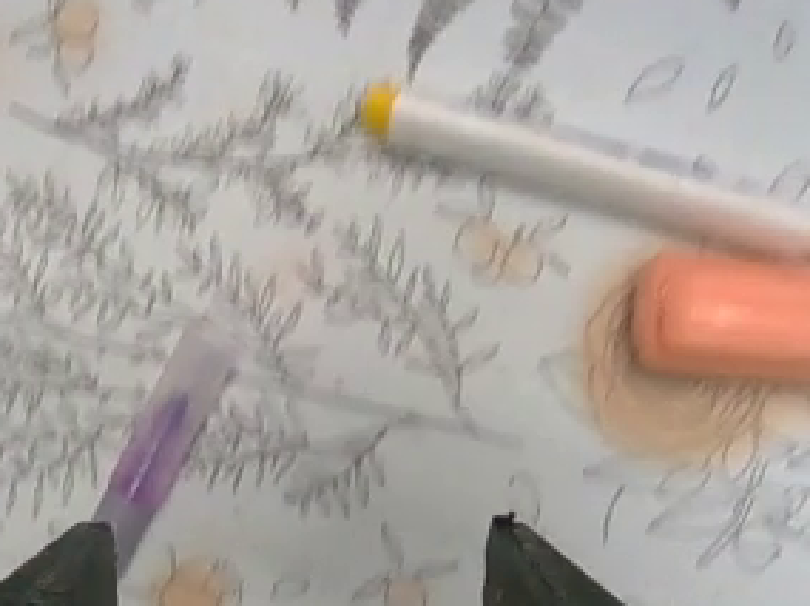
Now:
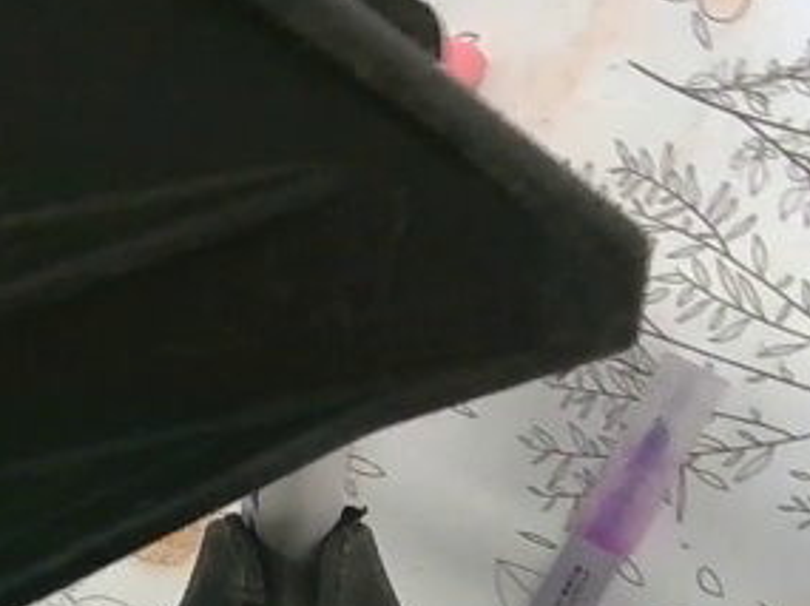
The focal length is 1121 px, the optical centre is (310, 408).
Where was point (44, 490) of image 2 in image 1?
moved
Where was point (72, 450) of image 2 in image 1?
moved
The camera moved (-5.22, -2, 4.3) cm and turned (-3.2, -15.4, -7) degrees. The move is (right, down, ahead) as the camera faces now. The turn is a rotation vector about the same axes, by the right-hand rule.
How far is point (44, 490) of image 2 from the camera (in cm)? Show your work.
Same point in image 1: it moved, so can't triangulate
Estimated depth: about 8.8 cm
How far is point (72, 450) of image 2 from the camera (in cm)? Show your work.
Same point in image 1: it moved, so can't triangulate
Estimated depth: about 8.9 cm
